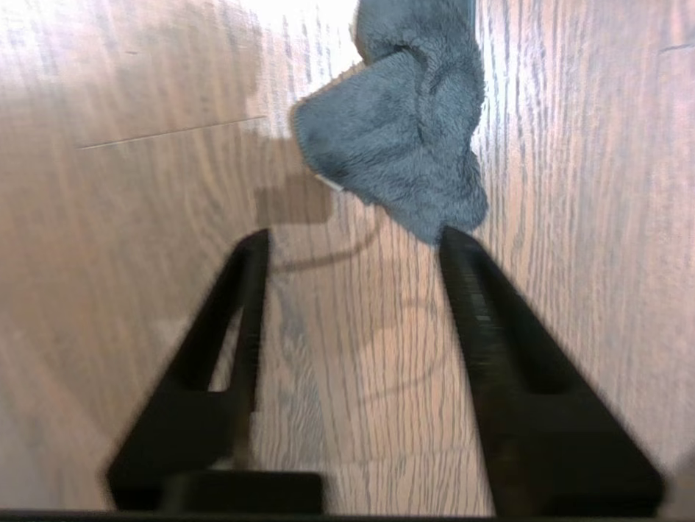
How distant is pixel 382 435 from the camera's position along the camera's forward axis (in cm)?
40.8

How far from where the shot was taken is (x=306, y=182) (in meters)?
0.329

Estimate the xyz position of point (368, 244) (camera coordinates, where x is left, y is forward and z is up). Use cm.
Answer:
(-1.4, 34.8, 1.3)

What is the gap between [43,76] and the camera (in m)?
0.290

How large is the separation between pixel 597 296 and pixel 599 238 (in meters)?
0.047

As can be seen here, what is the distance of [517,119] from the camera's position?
0.327 m

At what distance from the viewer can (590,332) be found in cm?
38.9

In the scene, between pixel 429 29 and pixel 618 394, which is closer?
pixel 429 29

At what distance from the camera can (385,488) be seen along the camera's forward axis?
0.429 m

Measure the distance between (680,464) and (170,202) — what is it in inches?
19.51

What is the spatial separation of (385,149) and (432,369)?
0.653 ft

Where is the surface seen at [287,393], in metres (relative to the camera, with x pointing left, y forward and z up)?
(0.050, 0.386, -0.108)

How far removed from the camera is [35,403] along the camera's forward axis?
371 mm

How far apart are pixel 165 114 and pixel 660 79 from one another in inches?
13.10

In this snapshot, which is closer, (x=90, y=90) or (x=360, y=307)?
(x=90, y=90)

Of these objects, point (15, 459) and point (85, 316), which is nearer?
point (85, 316)

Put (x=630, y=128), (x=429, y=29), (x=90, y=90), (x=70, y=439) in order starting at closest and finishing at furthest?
(x=429, y=29)
(x=90, y=90)
(x=630, y=128)
(x=70, y=439)

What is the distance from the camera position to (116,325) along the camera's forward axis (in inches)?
13.88

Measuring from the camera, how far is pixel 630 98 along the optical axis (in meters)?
0.330

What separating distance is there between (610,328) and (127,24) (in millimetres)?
415

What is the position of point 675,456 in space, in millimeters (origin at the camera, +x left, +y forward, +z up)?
(-294, 438, -176)

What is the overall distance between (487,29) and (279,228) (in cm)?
18.7

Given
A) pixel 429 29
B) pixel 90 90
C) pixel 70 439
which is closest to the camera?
pixel 429 29
